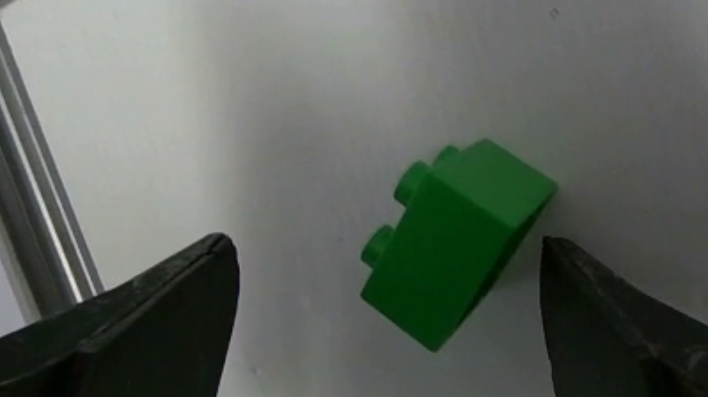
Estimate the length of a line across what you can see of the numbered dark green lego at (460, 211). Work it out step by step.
Physical size ≈ 4.1 cm
Opposite edges: (389, 318), (501, 150)
Apparent size = √((501 - 389)² + (318 - 150)²) = 202 px
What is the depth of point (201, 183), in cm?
18.9
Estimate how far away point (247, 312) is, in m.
0.193
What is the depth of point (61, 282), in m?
0.244
